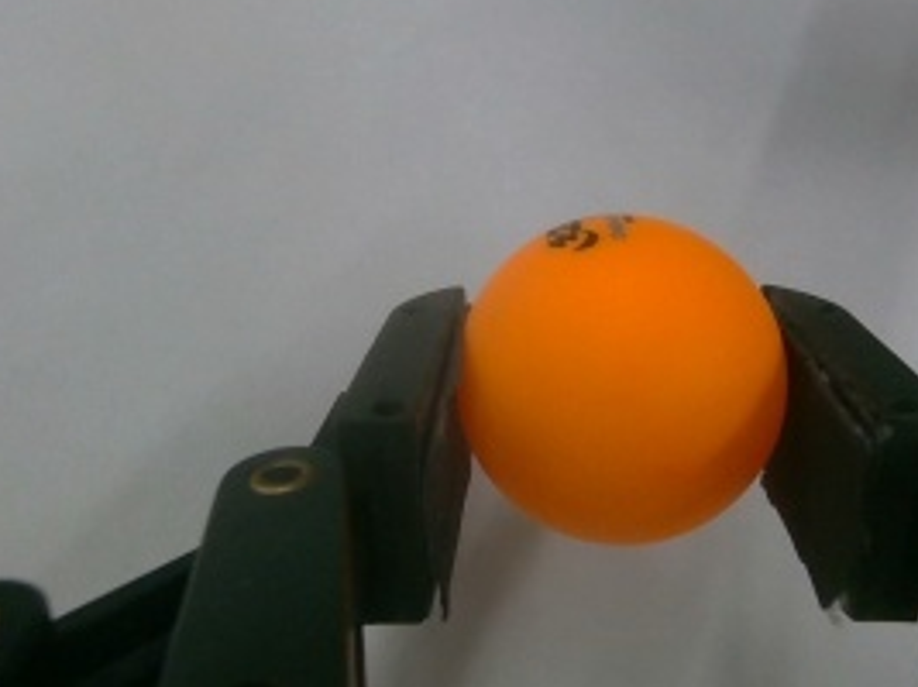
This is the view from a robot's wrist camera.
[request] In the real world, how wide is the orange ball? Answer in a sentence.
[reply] In reality, the orange ball is 0.033m wide.
